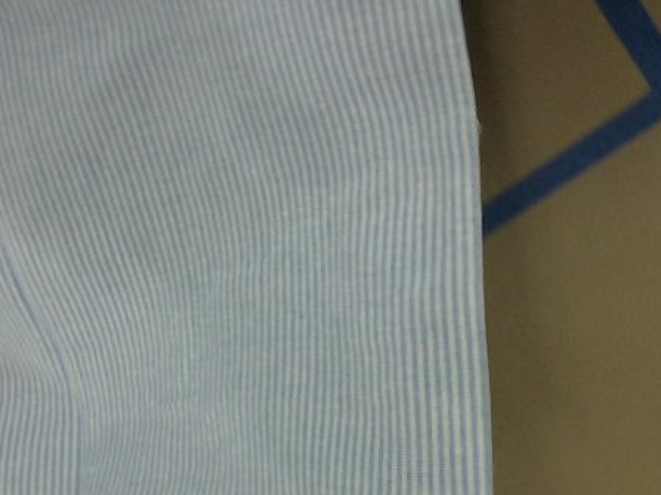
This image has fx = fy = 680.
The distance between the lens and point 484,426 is 17 centimeters.
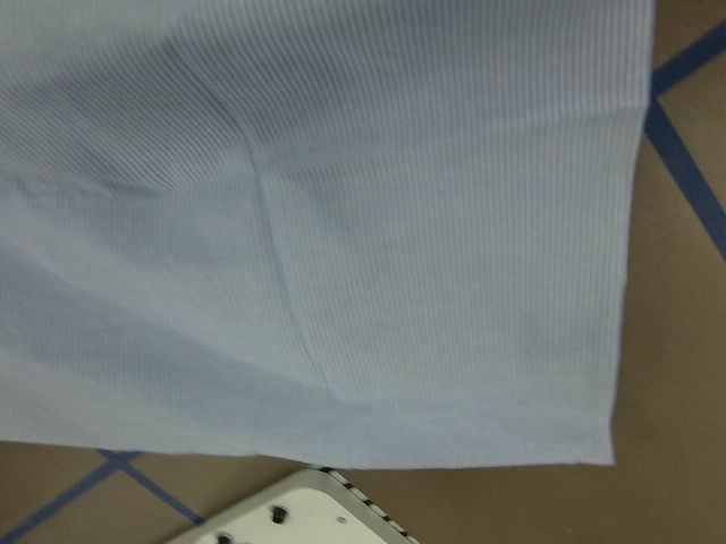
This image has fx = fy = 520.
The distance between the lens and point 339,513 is 35 centimeters.
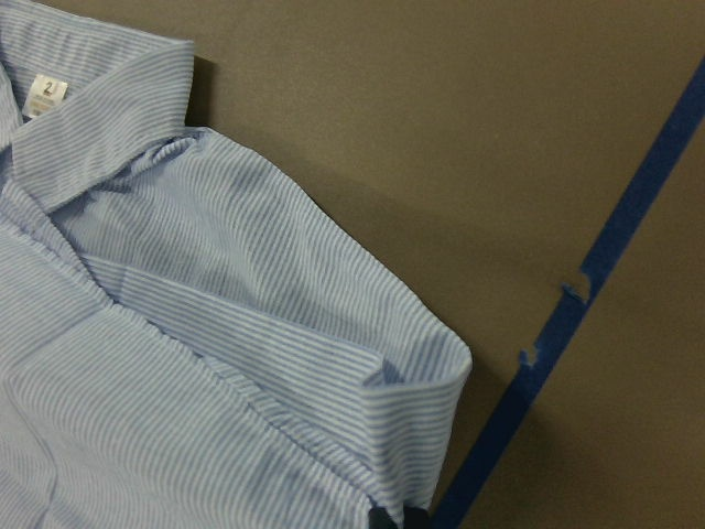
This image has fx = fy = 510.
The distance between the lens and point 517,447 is 19 centimeters.
